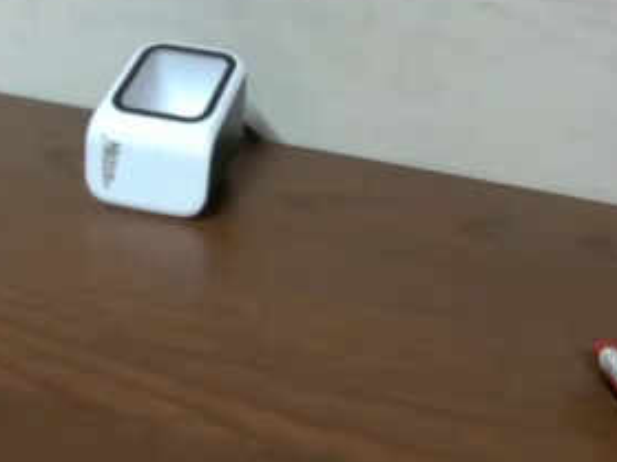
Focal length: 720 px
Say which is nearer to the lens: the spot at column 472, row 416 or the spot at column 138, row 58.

The spot at column 472, row 416.

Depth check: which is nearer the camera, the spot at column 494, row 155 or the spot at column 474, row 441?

The spot at column 474, row 441.

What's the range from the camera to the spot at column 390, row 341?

15.8 in.

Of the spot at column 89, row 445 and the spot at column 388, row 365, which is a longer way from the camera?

The spot at column 388, row 365.

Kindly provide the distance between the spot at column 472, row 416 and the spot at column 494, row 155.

11.7 in.

